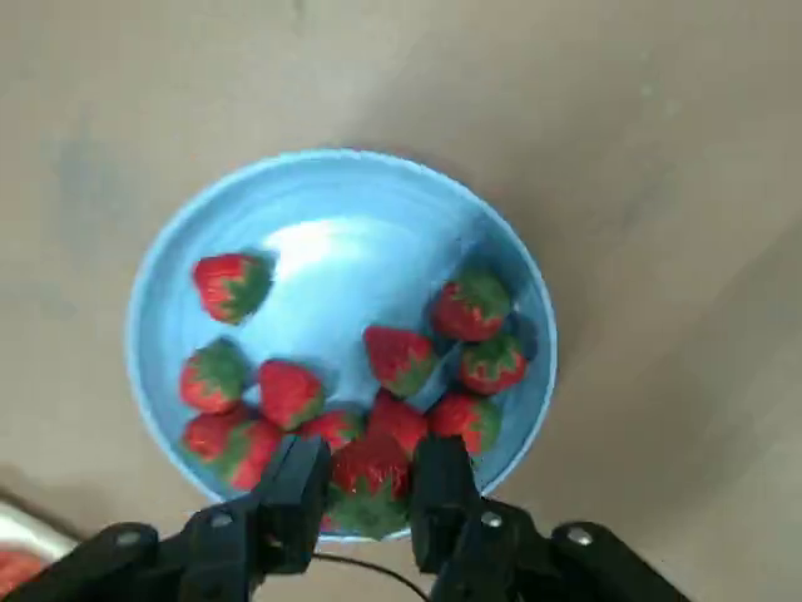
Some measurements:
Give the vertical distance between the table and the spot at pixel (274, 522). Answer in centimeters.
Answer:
14.5
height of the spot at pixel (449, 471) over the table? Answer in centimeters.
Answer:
12.9
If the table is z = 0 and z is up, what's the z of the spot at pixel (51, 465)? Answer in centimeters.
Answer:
0.0
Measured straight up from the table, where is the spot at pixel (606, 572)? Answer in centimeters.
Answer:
16.7
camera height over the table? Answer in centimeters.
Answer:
23.3
